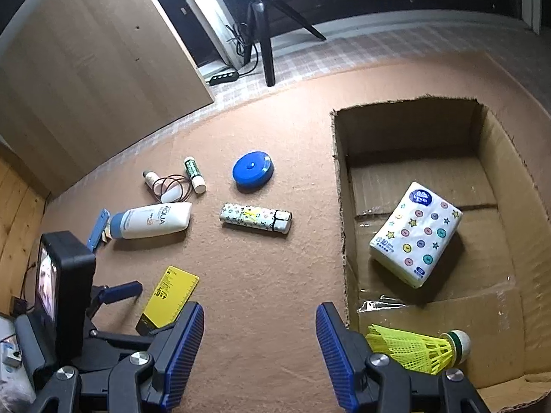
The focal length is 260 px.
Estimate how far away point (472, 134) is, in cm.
18.8
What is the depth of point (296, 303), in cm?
21.8
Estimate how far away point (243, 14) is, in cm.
35.0
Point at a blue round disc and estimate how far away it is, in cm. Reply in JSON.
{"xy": [253, 170], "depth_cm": 28.8}
